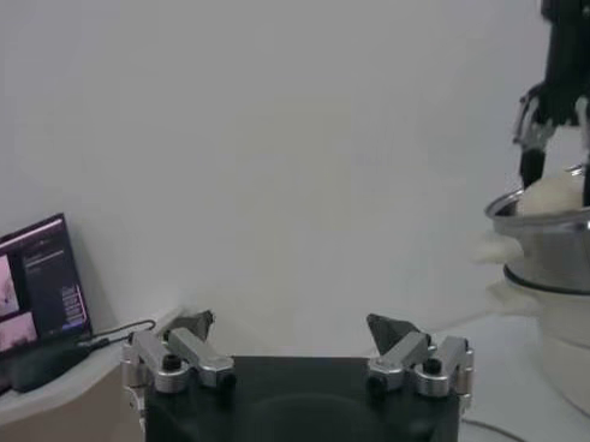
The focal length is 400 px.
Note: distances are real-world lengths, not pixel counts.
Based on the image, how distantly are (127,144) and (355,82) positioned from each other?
0.46 meters

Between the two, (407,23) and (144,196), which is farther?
(144,196)

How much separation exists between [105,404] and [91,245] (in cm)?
32.3

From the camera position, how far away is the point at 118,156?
2.576 ft

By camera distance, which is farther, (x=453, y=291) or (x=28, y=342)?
(x=28, y=342)

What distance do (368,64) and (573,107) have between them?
15.87 inches

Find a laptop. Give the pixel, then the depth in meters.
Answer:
(9, 294), 0.810 meters

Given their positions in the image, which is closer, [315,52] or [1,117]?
[315,52]

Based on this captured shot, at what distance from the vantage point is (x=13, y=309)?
31.73 inches

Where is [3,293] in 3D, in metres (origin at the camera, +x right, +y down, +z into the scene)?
(-0.630, 0.157, 0.814)

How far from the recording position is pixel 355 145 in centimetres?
72.1

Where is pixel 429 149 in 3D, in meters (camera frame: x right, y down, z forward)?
(0.235, -0.125, 0.704)

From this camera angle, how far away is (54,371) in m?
0.53

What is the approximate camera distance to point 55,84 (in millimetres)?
795

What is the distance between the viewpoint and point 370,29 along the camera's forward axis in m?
0.70

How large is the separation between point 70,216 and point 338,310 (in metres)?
0.59

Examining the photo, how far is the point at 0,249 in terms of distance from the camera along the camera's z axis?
0.82 m

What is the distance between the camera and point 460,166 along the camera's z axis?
0.70 m
